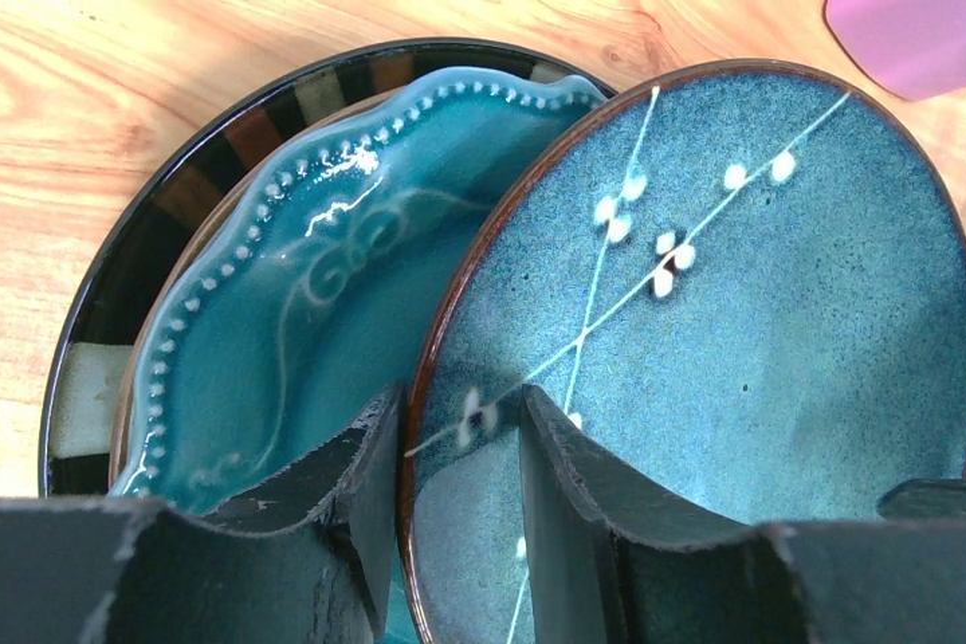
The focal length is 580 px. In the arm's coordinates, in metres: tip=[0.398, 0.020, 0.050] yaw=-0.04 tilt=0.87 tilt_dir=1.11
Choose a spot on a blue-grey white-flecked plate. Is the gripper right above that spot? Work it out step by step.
Blue-grey white-flecked plate: at (715, 278)
Where the gripper would land: (462, 395)
Gap right in the picture ≈ 0.077 m
Gap up in the picture ≈ 0.030 m
Picture right, in the arm's axes = (cos(yaw), sin(yaw)) = (cos(-0.04), sin(-0.04)) = (0.999, -0.040)
Picture up, in the arm's axes = (-sin(yaw), cos(yaw)) = (0.040, 0.999)
Move = gap right × picture right + gap up × picture up = 0.077 × (0.999, -0.040) + 0.030 × (0.040, 0.999) = (0.078, 0.027) m
New position = tip + move = (0.398, 0.020) + (0.078, 0.027) = (0.476, 0.047) m
Length of the move = √(0.078² + 0.027²) = 0.083 m
Lined up (within 0.02 m)? 0.083 ≥ 0.02, so no
